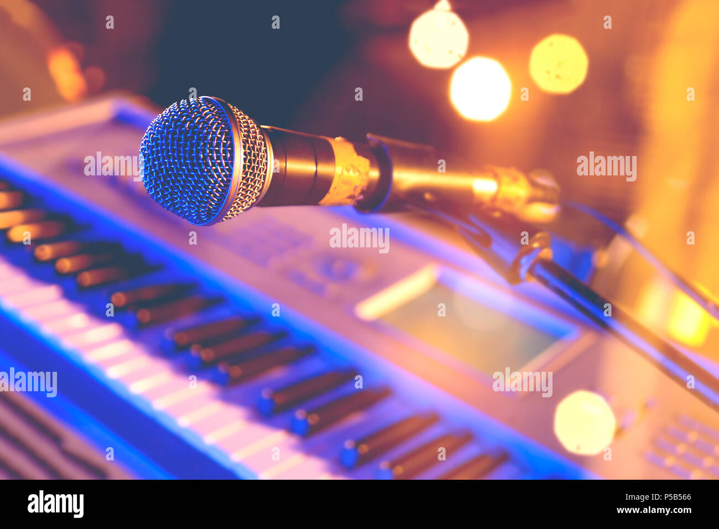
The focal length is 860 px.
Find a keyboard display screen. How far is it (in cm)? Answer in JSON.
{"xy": [472, 330], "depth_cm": 61.1}
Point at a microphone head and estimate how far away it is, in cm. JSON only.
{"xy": [206, 160], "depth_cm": 33.2}
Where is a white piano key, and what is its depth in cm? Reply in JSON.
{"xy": [51, 310], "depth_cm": 58.5}
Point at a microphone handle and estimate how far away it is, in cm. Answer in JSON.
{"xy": [395, 176], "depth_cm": 35.3}
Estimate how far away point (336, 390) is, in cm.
56.4
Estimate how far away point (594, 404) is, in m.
0.540
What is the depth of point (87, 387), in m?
0.544
